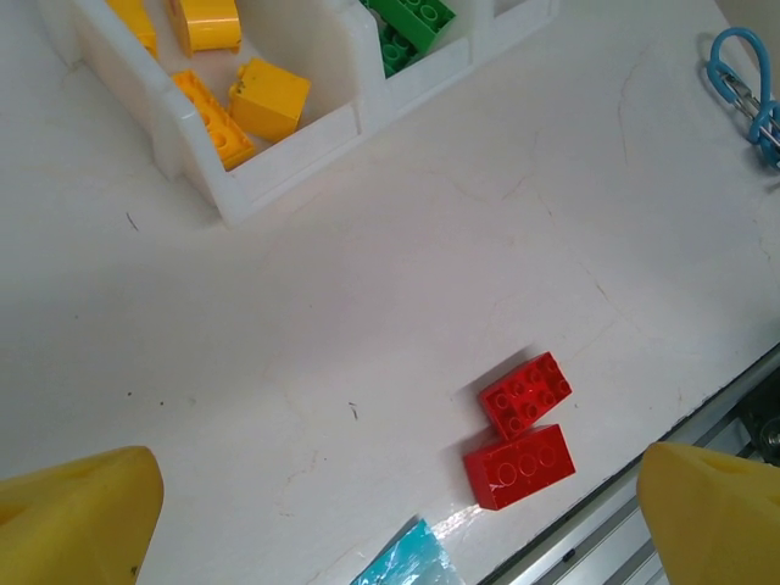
Which direction, left or right as seen by the camera, moves the green brick near (421, 21) horizontally farther from the yellow brick near (266, 96)? Right.
From the camera, which is not to the right of the other, the yellow brick near (266, 96) or the green brick near (421, 21)? The yellow brick.
Cropping away the lower part of the picture bit by bit, which of the yellow brick near (266, 96) or the red lego near (510, 469) is the last to remain? The yellow brick.
If an object at the centre and the red lego near (510, 469) were listed from left to right, would the red lego near (510, 469) be listed after or before the centre object? After.
Suppose a hand presses on the camera-view right side of the red lego near (510, 469) and shoves it sideways; will the red lego near (510, 469) go toward the gripper or away from the gripper? Toward the gripper.
